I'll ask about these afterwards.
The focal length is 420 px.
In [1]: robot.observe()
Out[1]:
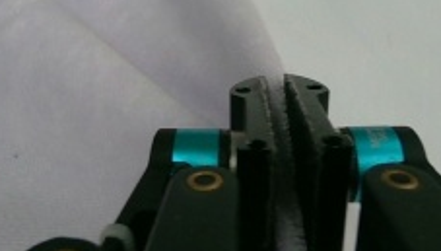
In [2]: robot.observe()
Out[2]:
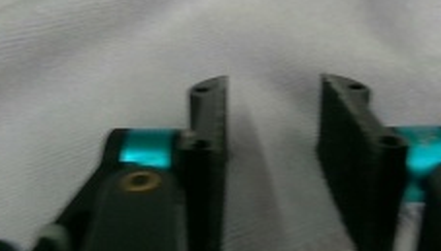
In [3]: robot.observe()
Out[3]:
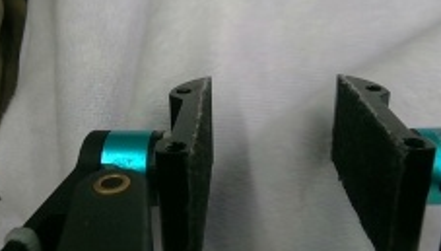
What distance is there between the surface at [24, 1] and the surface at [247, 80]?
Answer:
I get 20.7 cm.
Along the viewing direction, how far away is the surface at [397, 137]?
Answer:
Approximately 7.5 cm.
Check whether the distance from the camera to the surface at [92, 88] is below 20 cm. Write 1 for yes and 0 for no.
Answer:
1
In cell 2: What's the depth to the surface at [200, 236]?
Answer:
The surface at [200, 236] sits about 7.9 cm away.
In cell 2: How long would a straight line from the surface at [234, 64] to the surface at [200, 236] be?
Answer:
Around 5.8 cm, point to point.
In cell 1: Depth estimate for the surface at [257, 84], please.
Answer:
The depth is 11.8 cm.
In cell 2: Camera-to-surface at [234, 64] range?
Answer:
Maybe 12.2 cm.
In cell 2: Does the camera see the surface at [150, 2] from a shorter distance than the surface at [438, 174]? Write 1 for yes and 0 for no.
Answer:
0
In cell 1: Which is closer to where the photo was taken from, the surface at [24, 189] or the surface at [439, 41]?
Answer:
The surface at [24, 189] is nearer the lens.
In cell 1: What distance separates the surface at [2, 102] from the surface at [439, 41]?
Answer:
Somewhere around 21.5 cm.
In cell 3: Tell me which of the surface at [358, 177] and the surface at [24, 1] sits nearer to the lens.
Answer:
Pretty sure it's the surface at [358, 177].
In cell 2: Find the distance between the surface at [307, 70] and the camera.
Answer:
Approximately 11.7 cm.
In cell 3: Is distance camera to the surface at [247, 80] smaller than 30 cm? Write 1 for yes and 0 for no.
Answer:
1
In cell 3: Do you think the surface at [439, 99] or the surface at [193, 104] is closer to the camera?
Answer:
The surface at [193, 104], by the look of it.
